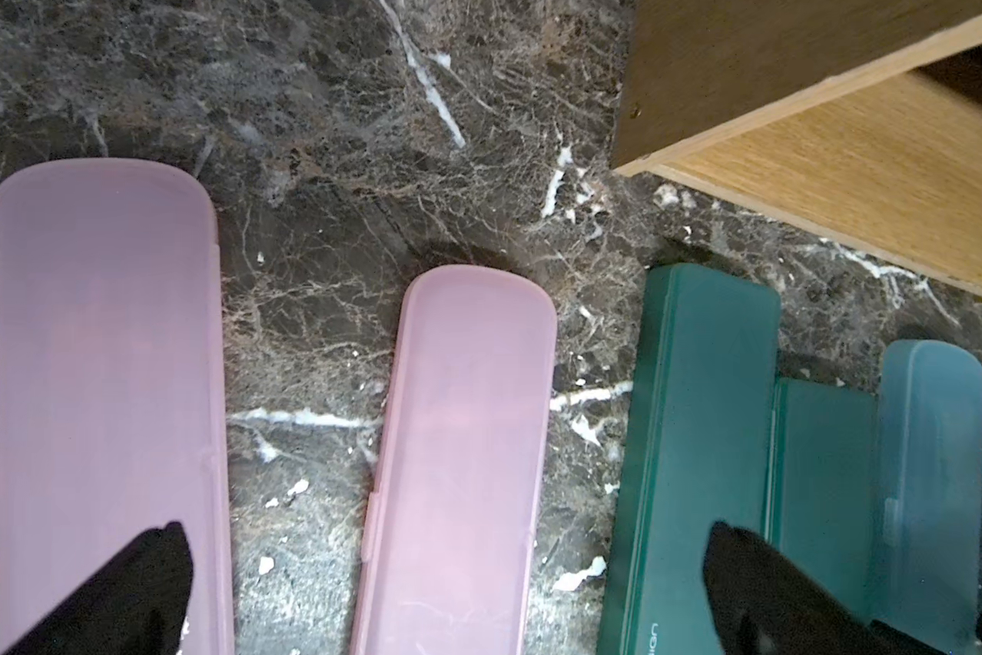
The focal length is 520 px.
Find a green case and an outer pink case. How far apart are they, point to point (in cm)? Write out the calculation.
Green case: pixel (697, 448), depth ~ 25.4 cm
Outer pink case: pixel (451, 506), depth ~ 22.2 cm
Gap across the image ~ 12.1 cm
Depth gap = 25.4 - 22.2 = 3.2 cm
Total distance = sqrt(gap across the image**2 + depth gap**2) = sqrt(12.1**2 + 3.2**2) = 12.5 cm
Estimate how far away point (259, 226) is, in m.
0.226
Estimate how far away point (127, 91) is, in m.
0.215
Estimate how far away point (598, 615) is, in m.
0.258
